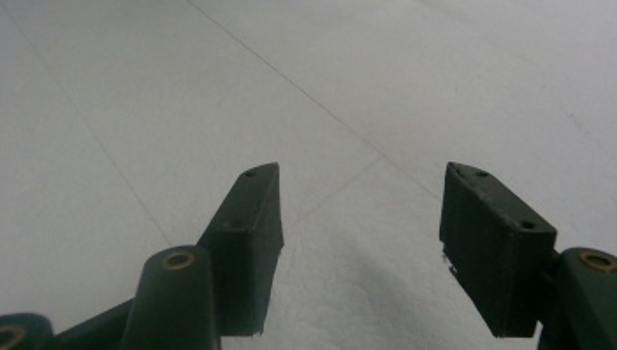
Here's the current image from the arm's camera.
### I want to know how far the point at (x=192, y=167) is from the camera.
(A) 0.171 m
(B) 0.317 m
(C) 0.092 m
(D) 0.049 m
A

### Tell me the distance from the viewpoint to the point at (x=20, y=241).
(A) 0.304 m
(B) 0.153 m
B

### Could you tell me how far apart the point at (x=139, y=139) and the point at (x=614, y=78) really are?
(A) 0.505 m
(B) 0.245 m
B

### Any idea how far the point at (x=20, y=241) is from the point at (x=572, y=175)?
(A) 0.499 m
(B) 0.228 m
B

### If I drew a straight line from the point at (x=192, y=167) to the point at (x=443, y=289), how long would it be?
(A) 0.166 m
(B) 0.114 m
B

### How far back from the lens is the point at (x=572, y=175)?
(A) 0.232 m
(B) 0.160 m
(C) 0.110 m
(D) 0.076 m
B

